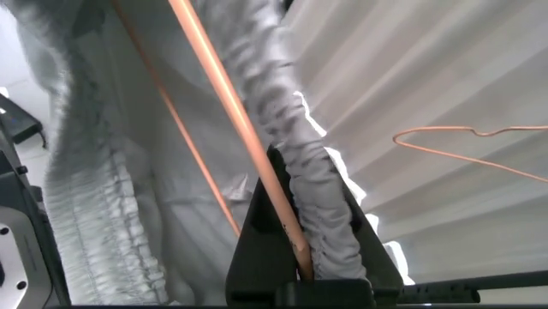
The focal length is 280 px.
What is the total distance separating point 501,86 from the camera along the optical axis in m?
0.89

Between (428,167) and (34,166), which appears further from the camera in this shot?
(428,167)

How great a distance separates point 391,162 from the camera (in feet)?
4.20

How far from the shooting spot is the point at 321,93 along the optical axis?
4.989ft

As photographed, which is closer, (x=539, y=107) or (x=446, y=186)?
(x=539, y=107)

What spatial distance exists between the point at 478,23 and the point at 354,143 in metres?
0.70

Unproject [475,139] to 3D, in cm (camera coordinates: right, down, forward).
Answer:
(73.3, -5.5, 98.1)

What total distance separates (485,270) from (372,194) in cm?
52.5

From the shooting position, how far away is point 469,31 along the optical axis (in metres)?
0.92

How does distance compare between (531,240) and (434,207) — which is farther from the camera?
(434,207)

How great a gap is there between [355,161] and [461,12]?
76.6 cm

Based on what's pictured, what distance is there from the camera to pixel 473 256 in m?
1.11

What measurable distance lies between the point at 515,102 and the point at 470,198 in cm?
37.8

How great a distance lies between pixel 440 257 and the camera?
1.23m

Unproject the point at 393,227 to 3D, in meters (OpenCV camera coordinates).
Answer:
(0.590, 0.351, 1.330)

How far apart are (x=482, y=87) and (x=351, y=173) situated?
703 millimetres

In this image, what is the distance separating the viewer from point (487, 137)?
949 mm

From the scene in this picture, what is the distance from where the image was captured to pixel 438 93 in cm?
104.5

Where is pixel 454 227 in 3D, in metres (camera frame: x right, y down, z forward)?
(0.756, 0.301, 1.131)

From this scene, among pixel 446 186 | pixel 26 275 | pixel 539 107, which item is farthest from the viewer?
pixel 446 186

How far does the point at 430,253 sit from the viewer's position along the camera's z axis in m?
1.26

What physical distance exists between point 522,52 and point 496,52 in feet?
0.22

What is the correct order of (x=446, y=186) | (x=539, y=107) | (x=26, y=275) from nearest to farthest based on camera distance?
(x=26, y=275)
(x=539, y=107)
(x=446, y=186)
